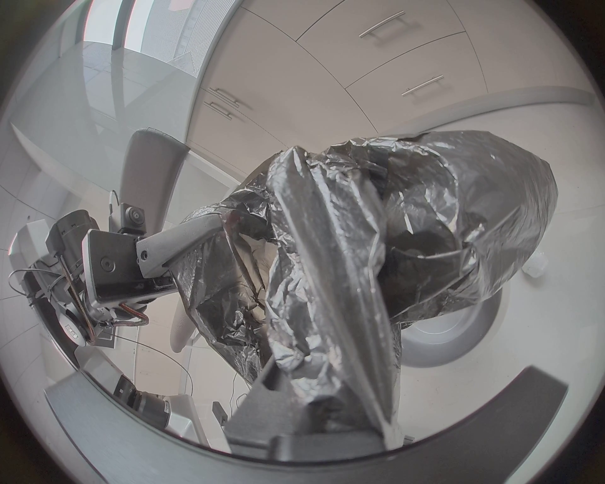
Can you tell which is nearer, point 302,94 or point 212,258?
point 212,258

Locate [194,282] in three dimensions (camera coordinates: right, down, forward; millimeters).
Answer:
(-79, 29, 104)

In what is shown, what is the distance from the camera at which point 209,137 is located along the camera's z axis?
715 mm

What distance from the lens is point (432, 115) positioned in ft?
1.33

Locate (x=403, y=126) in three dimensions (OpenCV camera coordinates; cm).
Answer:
(39.6, -45.3, 49.3)

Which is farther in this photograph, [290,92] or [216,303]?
[290,92]

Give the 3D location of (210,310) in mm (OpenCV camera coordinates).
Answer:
(-73, 55, 114)

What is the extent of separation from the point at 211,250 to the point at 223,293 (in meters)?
0.04

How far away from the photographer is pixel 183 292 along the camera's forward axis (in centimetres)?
10.4

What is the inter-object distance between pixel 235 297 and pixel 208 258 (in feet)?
0.13

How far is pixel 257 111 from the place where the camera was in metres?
0.56

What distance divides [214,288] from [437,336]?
436 millimetres

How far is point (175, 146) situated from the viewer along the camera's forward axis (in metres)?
0.33

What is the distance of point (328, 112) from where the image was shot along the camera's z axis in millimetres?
516

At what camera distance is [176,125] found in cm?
62.6

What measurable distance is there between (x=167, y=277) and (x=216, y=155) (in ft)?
3.30

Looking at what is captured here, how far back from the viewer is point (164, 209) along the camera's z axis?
0.44 m

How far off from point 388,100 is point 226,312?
0.70 meters

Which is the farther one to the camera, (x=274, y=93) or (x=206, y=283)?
(x=274, y=93)

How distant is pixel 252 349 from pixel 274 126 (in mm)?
784

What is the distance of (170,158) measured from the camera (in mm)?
347
